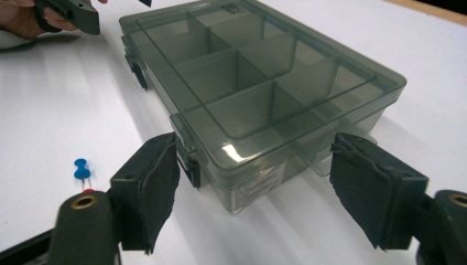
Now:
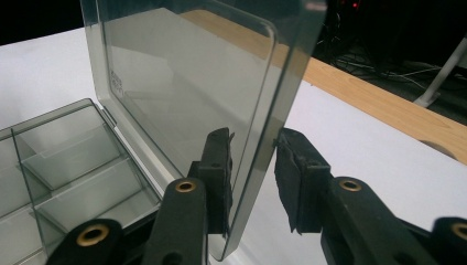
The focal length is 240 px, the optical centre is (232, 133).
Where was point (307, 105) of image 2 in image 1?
[427, 28]
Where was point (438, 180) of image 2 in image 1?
out of view
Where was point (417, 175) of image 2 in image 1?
out of view
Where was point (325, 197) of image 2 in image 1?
on the gripper
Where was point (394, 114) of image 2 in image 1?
out of view
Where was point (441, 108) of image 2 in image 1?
out of view
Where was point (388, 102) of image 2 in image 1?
out of view
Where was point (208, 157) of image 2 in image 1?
on the gripper
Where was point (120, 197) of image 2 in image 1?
[277, 70]
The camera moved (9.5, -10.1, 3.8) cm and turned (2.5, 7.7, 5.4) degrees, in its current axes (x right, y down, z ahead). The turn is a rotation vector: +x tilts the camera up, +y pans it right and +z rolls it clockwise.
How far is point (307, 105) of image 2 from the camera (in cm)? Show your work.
Same point in image 1: (427, 28)
Lens distortion: small
Corrected for the turn = (427, 28) rotated by (-2.5, -7.7, -5.4) degrees = (367, 34)
Shift in y = 34 - 105 = -71 px
Pixels from centre = 34 - 133 = -99 px
Depth = (focal length × move down - pixels from centre × move ahead) / shift = (240 × (-10.1) - (-99) × 3.8) / (-71) = (-2424 - (-376.2)) / (-71) = -2047.8 / (-71) = 28.8 cm
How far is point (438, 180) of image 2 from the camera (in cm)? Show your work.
Same point in image 1: out of view, so can't triangulate
Depth by eye ≈ 21.6 cm
